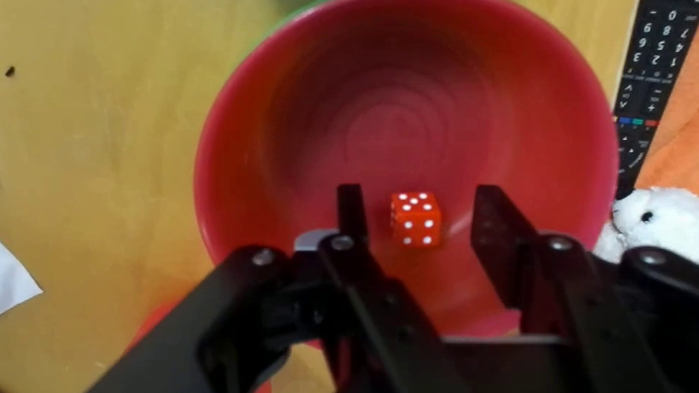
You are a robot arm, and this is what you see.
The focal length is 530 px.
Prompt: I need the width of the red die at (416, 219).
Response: about 0.7 inches

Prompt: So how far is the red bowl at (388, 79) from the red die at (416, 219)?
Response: about 2.0 inches

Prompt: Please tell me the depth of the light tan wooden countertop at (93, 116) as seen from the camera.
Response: about 7.7 inches

